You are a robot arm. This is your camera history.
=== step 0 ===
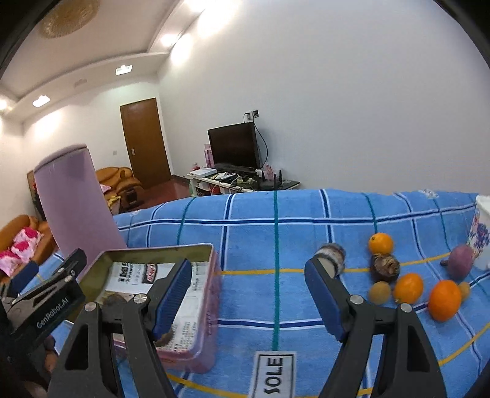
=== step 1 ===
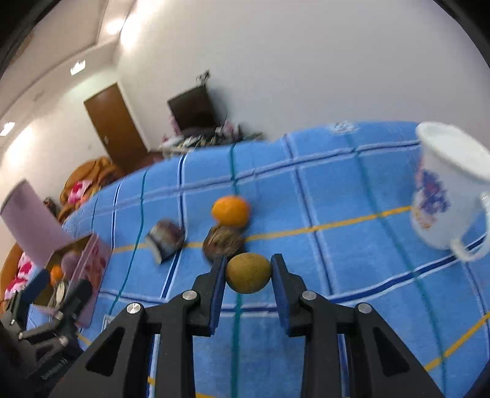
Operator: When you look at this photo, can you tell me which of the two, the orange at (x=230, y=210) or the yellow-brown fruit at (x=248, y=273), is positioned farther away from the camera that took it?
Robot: the orange
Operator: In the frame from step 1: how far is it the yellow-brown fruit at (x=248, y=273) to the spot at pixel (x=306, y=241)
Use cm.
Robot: around 9.1 centimetres
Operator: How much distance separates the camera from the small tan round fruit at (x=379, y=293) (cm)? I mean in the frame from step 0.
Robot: around 14.9 centimetres
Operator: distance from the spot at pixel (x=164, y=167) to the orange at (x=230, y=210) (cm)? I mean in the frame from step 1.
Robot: around 15.4 centimetres
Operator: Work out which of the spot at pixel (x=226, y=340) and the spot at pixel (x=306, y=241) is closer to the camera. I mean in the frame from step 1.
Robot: the spot at pixel (x=226, y=340)
